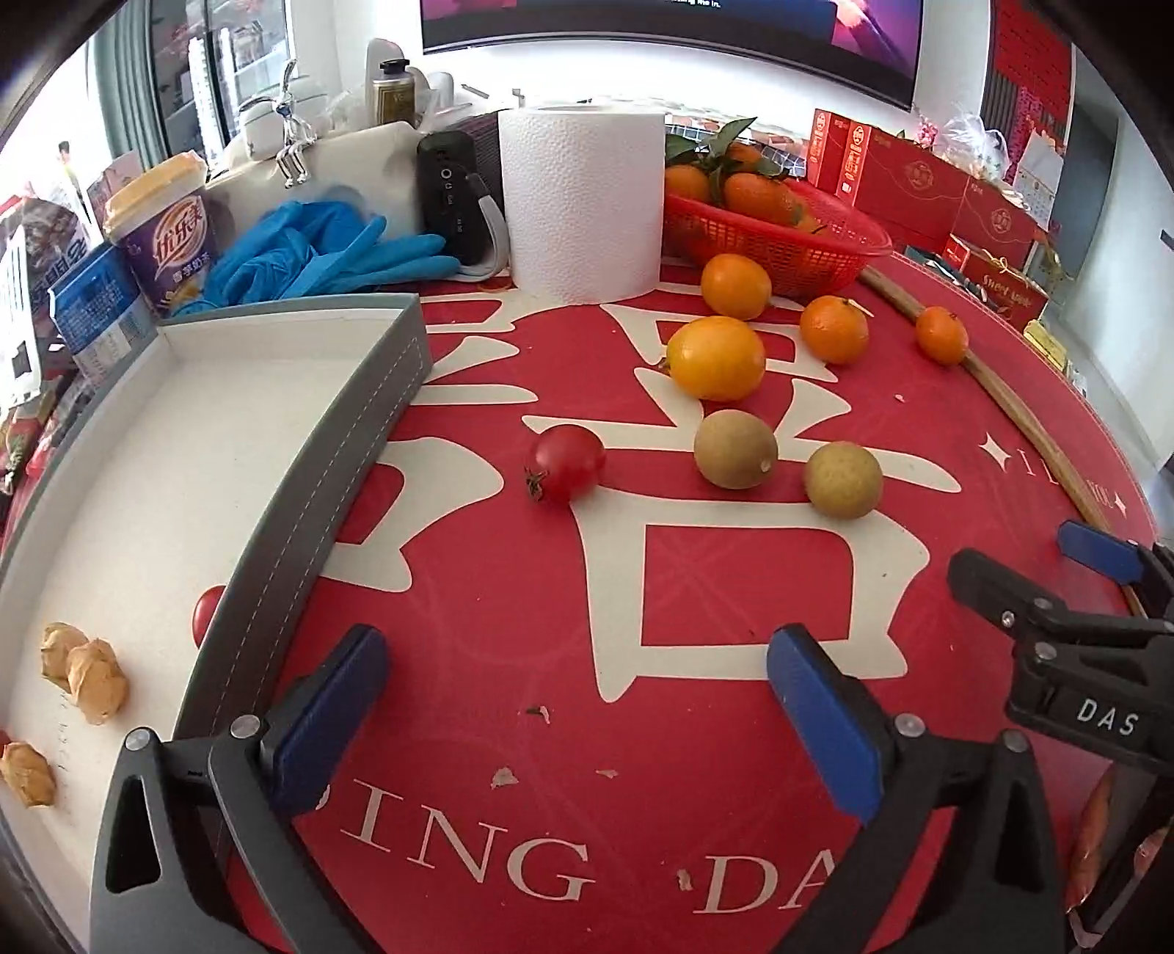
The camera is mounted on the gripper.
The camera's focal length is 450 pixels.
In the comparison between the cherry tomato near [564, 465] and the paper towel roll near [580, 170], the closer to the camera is the cherry tomato.
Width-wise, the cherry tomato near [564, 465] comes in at 2.2 cm.
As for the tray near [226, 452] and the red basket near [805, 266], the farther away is the red basket.
